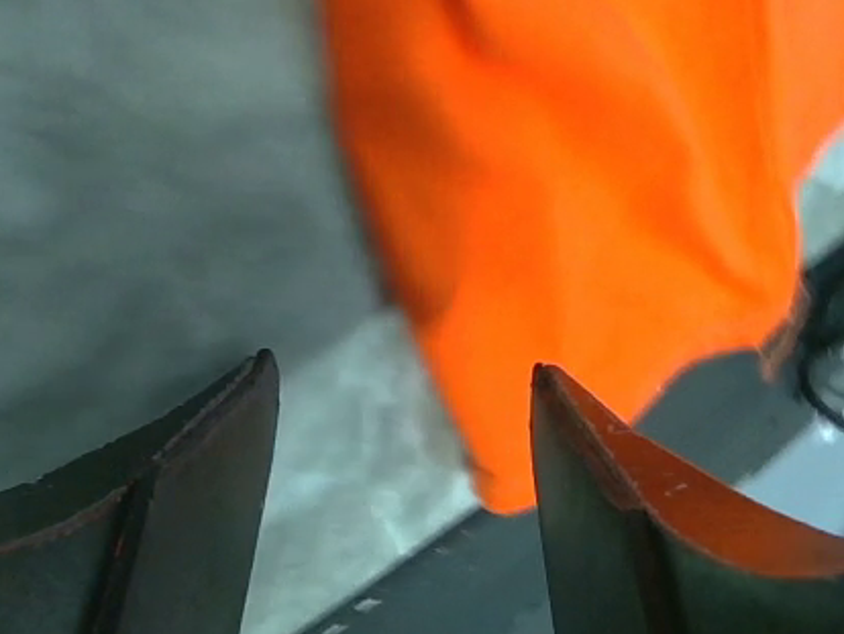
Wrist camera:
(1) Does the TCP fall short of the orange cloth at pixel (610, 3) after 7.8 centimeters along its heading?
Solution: Nope.
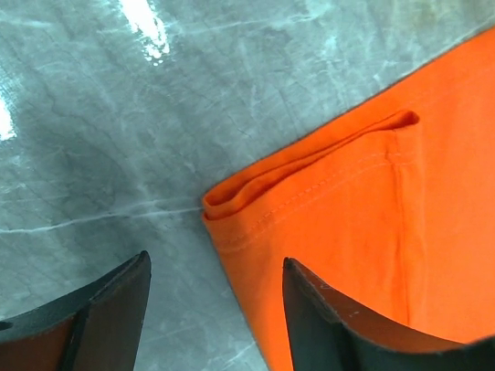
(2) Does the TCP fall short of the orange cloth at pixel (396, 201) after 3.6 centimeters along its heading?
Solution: Yep.
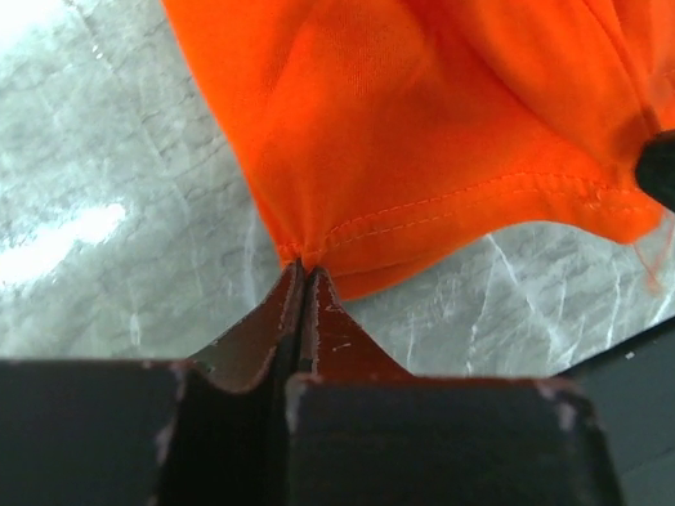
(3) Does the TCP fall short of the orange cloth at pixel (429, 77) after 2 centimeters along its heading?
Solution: Yep.
